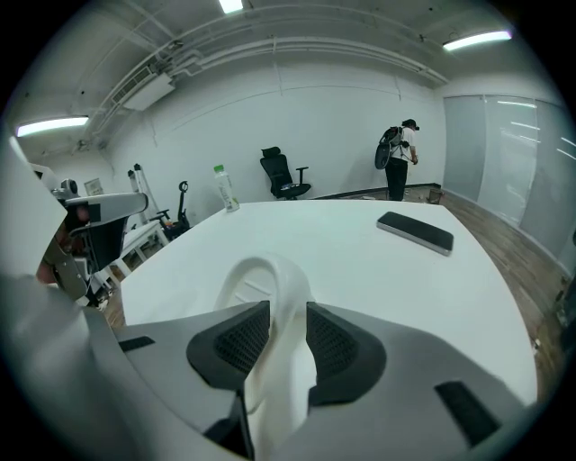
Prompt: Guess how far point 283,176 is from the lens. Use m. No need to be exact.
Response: 2.3

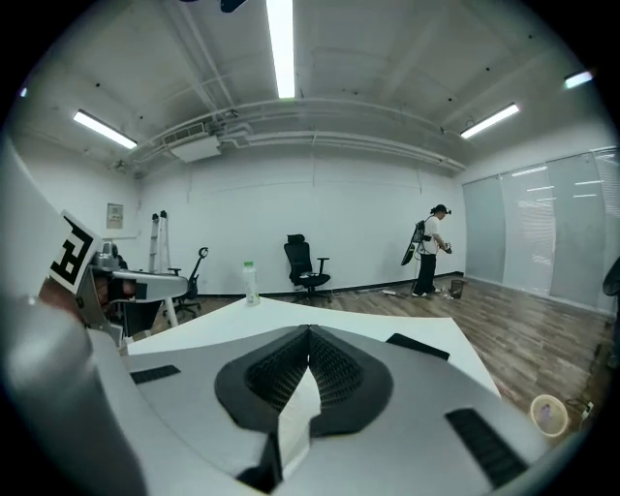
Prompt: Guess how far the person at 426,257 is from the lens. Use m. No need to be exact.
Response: 2.2

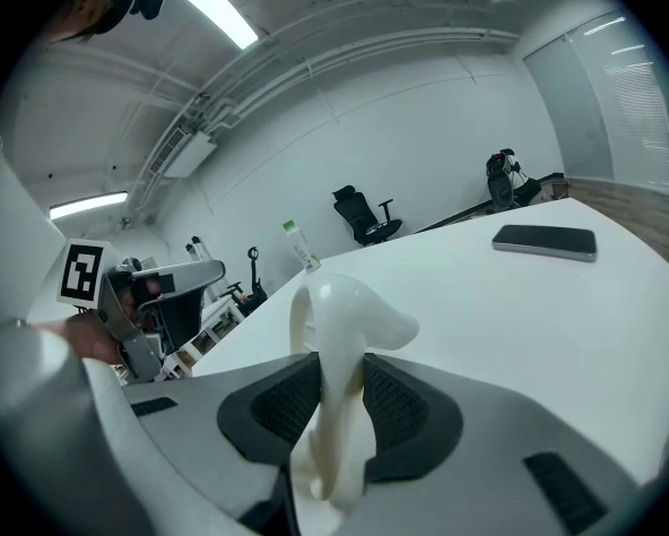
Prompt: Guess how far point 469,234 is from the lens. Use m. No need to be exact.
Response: 0.3

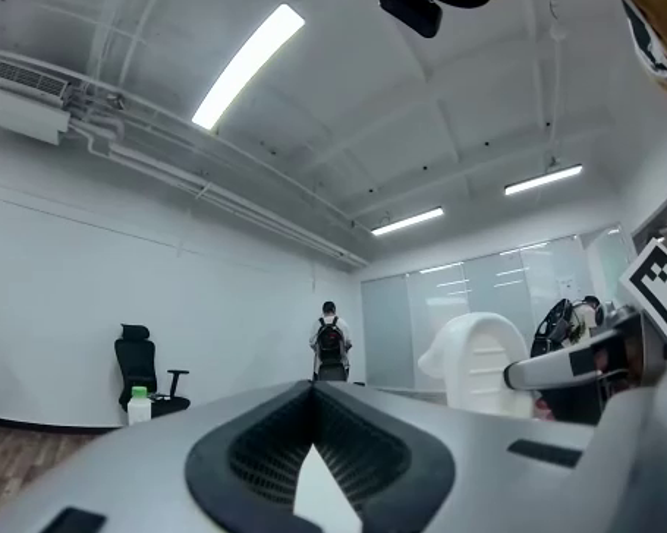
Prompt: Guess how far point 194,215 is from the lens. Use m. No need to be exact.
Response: 2.6

